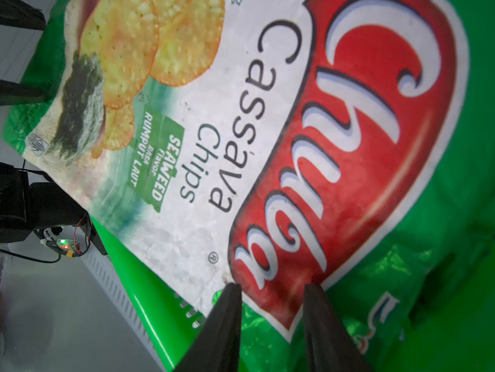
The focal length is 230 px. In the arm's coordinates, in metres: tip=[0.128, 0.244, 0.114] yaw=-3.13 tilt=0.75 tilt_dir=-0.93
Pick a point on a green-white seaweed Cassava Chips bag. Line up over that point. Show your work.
Green-white seaweed Cassava Chips bag: at (288, 127)
Where the gripper would land: (281, 288)
Error right in the picture ≈ 0.010 m
Error up in the picture ≈ 0.066 m
Picture right, in the arm's axes = (cos(yaw), sin(yaw)) = (cos(-3.13), sin(-3.13)) = (-1.000, -0.012)
Picture up, in the arm's axes = (-sin(yaw), cos(yaw)) = (0.012, -1.000)
Move = error right × picture right + error up × picture up = 0.010 × (-1.000, -0.012) + 0.066 × (0.012, -1.000) = (-0.009, -0.066) m
Goal = tip + move = (0.128, 0.244) + (-0.009, -0.066) = (0.119, 0.178) m
Length of the move = √((-0.009)² + (-0.066)²) = 0.067 m
Lined up to begin with (within 0.02 m)? 0.067 ≥ 0.02, so no
